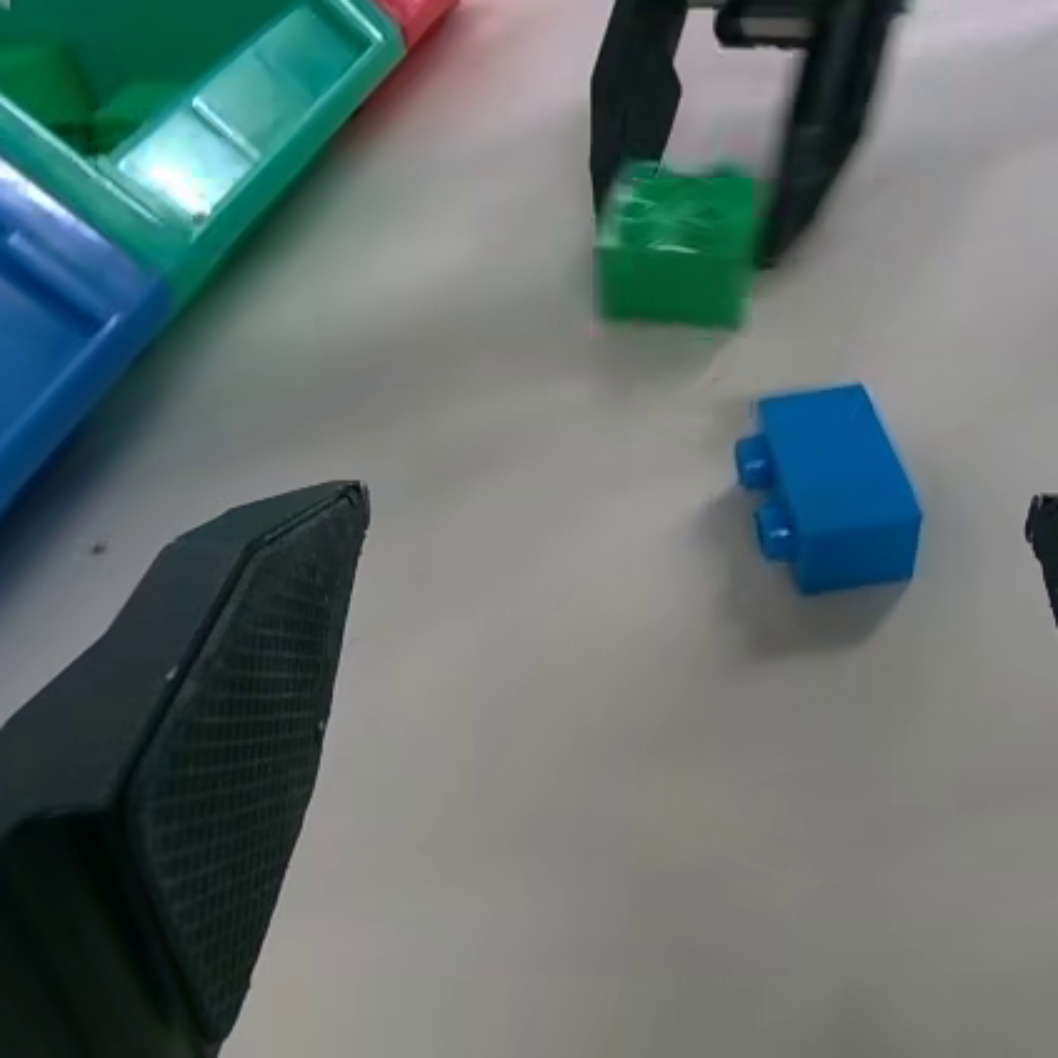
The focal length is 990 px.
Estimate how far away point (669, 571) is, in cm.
16.7
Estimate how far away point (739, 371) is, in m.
0.20
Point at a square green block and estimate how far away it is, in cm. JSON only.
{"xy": [679, 231], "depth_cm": 20.4}
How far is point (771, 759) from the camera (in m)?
0.14
